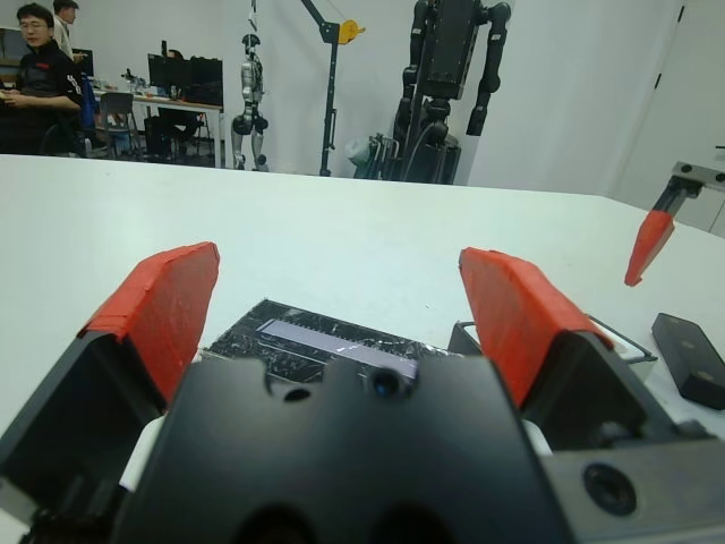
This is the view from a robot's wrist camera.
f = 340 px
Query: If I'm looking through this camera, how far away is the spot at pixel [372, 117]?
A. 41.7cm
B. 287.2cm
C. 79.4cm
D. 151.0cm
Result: D.
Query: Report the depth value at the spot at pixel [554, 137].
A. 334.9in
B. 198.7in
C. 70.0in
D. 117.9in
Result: C.
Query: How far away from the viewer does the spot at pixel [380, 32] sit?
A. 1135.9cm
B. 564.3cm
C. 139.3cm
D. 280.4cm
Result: C.
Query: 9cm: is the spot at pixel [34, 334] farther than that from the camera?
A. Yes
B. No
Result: A.
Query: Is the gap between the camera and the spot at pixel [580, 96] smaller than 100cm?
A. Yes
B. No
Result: B.
